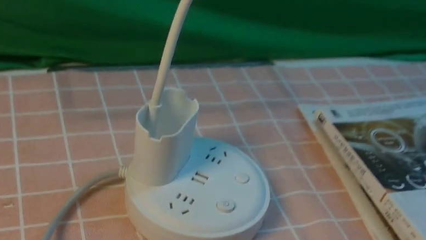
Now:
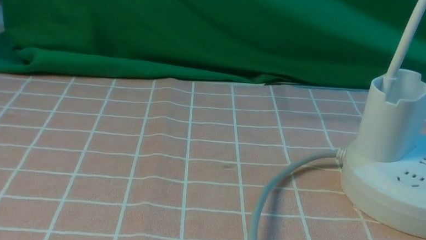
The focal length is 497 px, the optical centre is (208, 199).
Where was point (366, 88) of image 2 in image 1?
[153, 64]
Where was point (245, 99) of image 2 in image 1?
[25, 96]
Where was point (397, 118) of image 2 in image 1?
[161, 150]
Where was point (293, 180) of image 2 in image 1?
[78, 209]
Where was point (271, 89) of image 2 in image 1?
[54, 77]
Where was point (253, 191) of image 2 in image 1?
[36, 233]
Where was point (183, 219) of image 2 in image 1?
out of view
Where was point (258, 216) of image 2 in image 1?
out of view
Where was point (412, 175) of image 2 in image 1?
[183, 198]
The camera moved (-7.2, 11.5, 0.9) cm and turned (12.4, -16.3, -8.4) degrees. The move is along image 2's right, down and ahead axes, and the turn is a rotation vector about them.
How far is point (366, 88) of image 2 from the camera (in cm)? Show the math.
In image 1: (153, 64)
Lens distortion: small
Corrected for the turn = (153, 64) rotated by (-12.4, 16.3, 8.4) degrees = (307, 178)
Parallax in y = 178 - 88 = 90 px
Pixels from centre = 178 - 199 = -21 px
Depth = (focal length * move down - pixels from centre * move ahead) / parallax = (497 * 11.5 - (-21) * 0.9) / 90 = (5715.5 - (-18.9)) / 90 = 5734.4 / 90 = 63.7 cm
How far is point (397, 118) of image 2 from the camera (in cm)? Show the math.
In image 1: (161, 150)
Lens distortion: small
Corrected for the turn = (161, 150) rotated by (-12.4, 16.3, 8.4) degrees = (304, 263)
Parallax in y = 263 - 118 = 145 px
Pixels from centre = 263 - 199 = 64 px
Depth = (focal length * move down - pixels from centre * move ahead) / parallax = (497 * 11.5 - 64 * 0.9) / 145 = (5715.5 - 57.6) / 145 = 5657.9 / 145 = 39.0 cm
